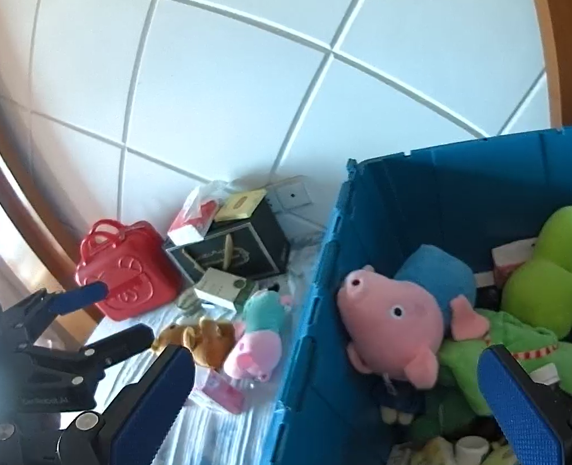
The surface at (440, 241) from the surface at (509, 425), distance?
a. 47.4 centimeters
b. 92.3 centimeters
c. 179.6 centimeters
a
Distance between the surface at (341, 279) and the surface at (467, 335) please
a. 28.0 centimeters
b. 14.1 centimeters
b
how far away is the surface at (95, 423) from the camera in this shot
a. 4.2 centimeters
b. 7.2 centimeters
b
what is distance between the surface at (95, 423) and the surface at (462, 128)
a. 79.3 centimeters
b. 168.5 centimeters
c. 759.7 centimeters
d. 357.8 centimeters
a
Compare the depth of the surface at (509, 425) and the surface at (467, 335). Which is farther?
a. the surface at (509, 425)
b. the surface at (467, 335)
b
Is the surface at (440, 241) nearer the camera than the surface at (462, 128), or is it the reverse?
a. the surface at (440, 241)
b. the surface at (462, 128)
a
